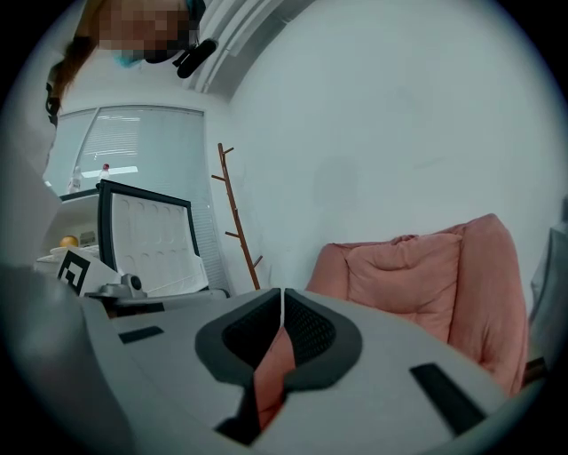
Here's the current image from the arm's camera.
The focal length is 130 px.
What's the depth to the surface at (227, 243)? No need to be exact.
I'd estimate 91 cm.
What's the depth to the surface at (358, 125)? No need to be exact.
I'd estimate 41 cm.
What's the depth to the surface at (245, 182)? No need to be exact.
I'd estimate 107 cm.
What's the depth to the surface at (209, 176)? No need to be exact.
I'd estimate 94 cm.
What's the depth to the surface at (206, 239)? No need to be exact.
I'd estimate 86 cm.
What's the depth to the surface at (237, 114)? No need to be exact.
I'd estimate 108 cm.
